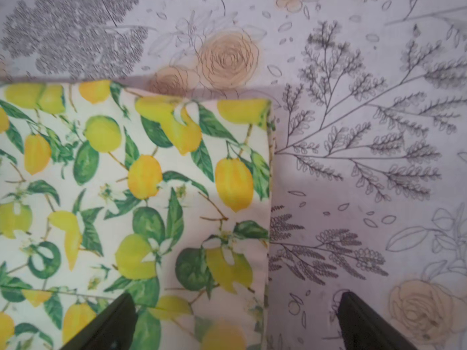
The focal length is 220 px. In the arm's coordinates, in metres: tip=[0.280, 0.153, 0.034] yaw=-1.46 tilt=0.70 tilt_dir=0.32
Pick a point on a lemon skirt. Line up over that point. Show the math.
Lemon skirt: pixel (95, 192)
Where the gripper would land: (246, 293)
Offset right in the image ≈ -0.089 m
Offset up in the image ≈ 0.050 m
Image right, in the arm's axes = (cos(yaw), sin(yaw)) = (cos(-1.46), sin(-1.46)) = (0.111, -0.994)
Image up, in the arm's axes = (-sin(yaw), cos(yaw)) = (0.994, 0.111)
Move = offset right · image right + offset up · image up = -0.089 · (0.111, -0.994) + 0.050 · (0.994, 0.111) = (0.040, 0.094) m
Target = tip + move = (0.280, 0.153) + (0.040, 0.094) = (0.320, 0.247) m
Distance to move = √(0.040² + 0.094²) = 0.102 m
Lined up before moving (within 0.02 m)? 0.102 ≥ 0.02, so no
